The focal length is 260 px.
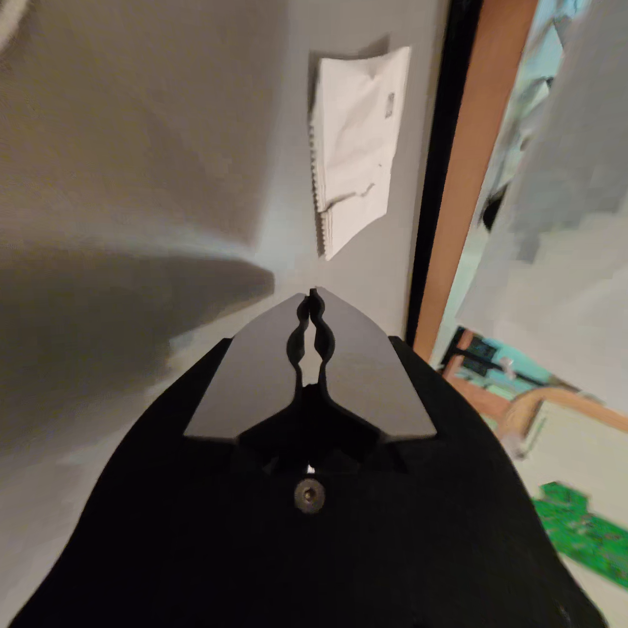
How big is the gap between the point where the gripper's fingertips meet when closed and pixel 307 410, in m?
0.098

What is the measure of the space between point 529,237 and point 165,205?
130mm

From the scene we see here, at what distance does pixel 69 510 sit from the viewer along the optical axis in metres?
0.099

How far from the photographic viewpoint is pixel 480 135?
20.9 cm

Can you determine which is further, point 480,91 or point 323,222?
point 480,91

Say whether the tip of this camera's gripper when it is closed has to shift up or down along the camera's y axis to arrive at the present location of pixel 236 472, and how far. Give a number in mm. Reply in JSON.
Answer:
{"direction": "down", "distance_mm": 44}

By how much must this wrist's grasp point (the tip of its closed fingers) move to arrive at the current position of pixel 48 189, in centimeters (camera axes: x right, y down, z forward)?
(-6.3, -2.1, -8.0)

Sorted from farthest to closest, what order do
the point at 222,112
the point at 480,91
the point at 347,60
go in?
the point at 480,91
the point at 347,60
the point at 222,112

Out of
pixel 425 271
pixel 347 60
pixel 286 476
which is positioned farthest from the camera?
pixel 425 271

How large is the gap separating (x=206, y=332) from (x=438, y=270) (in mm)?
288

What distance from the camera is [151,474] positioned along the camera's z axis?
5.7 centimetres

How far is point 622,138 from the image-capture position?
78 mm

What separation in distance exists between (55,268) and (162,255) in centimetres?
2.8

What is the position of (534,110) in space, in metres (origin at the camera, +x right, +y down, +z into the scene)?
(0.205, -0.188, 0.244)

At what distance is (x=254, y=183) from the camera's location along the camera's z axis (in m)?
0.109

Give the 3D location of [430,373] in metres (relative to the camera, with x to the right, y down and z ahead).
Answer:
(0.036, 0.018, 0.081)

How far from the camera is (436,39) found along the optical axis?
174 millimetres

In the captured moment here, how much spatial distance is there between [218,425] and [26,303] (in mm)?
60

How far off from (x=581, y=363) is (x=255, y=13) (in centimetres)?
15.8

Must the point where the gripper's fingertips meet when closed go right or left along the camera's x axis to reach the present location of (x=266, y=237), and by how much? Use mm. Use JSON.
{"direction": "left", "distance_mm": 21}

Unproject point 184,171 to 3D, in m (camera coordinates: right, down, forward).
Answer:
(-0.042, -0.047, 0.086)

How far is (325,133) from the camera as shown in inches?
4.87

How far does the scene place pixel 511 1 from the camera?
15.7cm

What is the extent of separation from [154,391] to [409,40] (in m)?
0.229

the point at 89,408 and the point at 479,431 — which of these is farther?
the point at 89,408

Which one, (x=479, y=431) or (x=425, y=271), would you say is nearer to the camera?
(x=479, y=431)

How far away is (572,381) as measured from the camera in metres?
0.093
